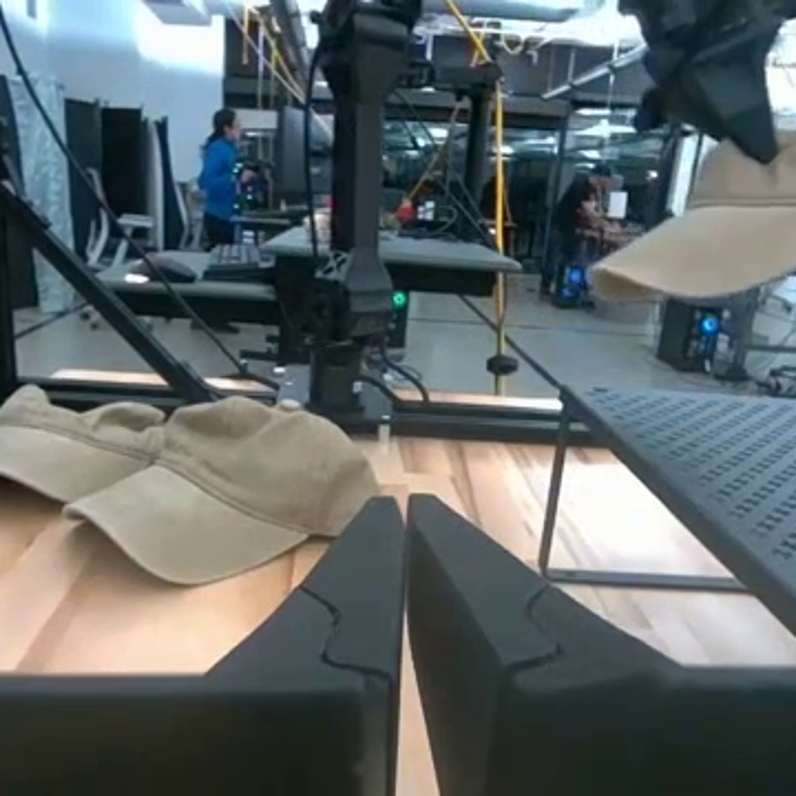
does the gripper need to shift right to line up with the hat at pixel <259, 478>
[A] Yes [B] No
[B]
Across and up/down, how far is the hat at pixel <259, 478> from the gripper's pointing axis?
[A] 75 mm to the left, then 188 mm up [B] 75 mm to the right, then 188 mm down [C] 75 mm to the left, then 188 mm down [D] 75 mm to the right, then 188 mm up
[C]
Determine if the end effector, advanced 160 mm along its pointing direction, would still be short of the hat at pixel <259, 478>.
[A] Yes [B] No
[A]
